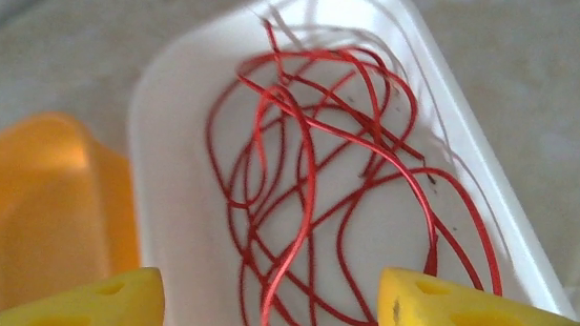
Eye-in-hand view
The white tray at pixel 185,238 — how far ahead of the fingertips along the approach axis?
Around 4.4 inches forward.
Left or right of the gripper: the white tray at pixel 185,238?
Left for the white tray at pixel 185,238.
Tell me whether the orange tray at pixel 33,217 sits left of the fingers. Return a boolean.
True
